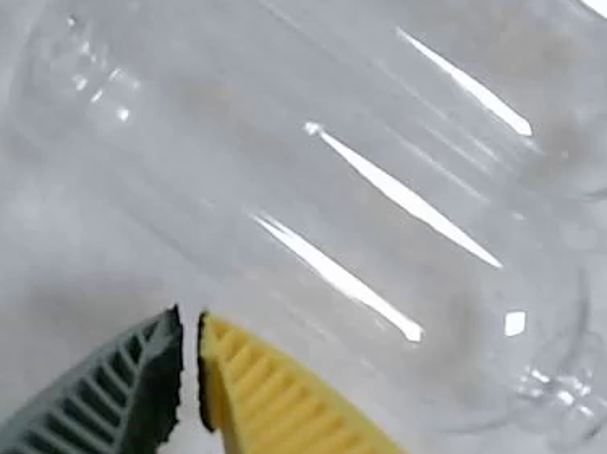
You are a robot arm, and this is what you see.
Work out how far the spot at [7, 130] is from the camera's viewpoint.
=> 15.5 centimeters.
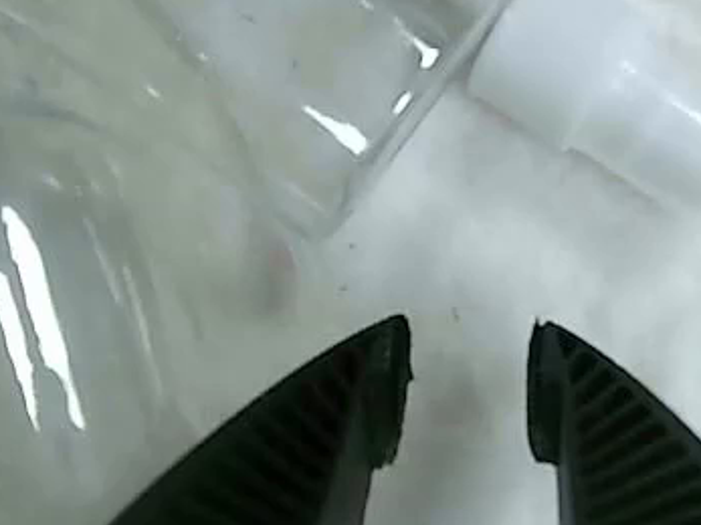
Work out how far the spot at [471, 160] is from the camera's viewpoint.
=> 14.2 centimeters.
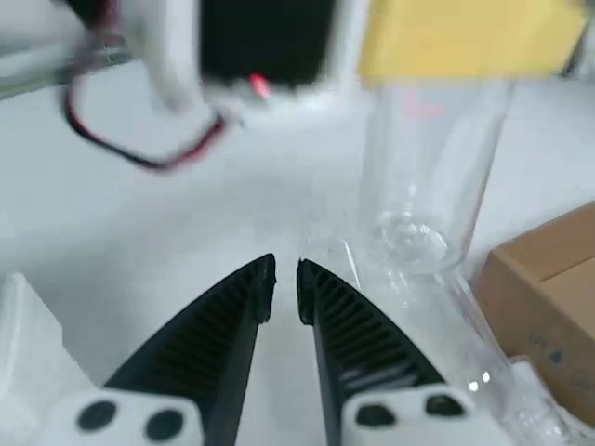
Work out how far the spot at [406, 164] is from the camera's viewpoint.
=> 37.1 centimeters.
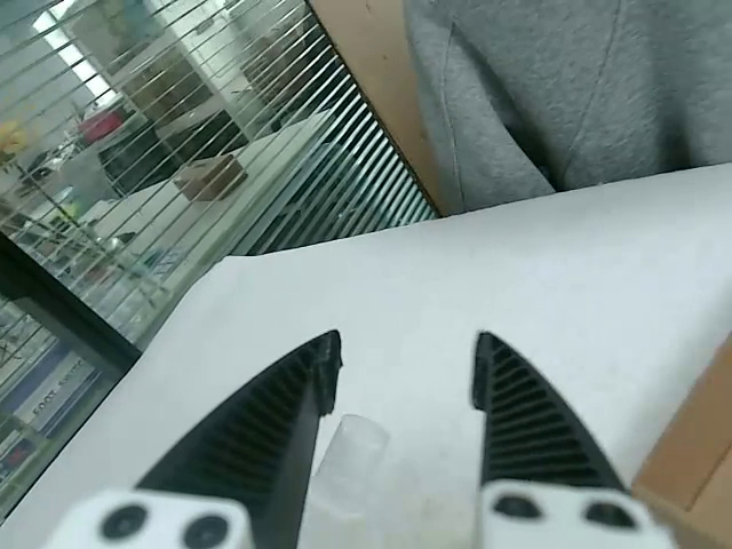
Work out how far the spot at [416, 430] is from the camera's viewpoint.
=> 32.6 centimeters.
